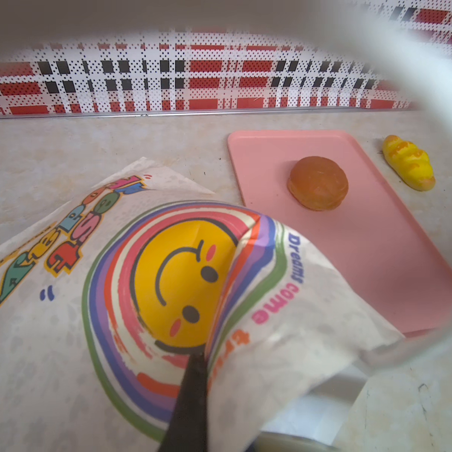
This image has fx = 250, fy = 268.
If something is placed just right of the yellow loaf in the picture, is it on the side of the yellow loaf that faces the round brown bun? no
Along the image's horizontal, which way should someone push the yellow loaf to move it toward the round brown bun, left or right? left
